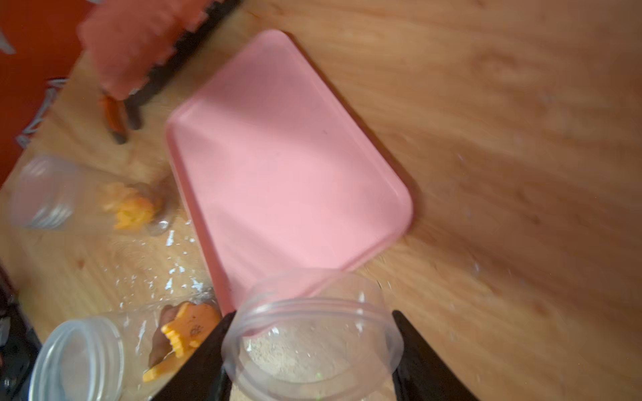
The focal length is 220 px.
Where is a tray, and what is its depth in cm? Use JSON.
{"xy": [284, 156], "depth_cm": 26.5}
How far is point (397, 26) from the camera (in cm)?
25.9
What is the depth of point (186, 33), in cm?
34.1
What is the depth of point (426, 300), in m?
0.192
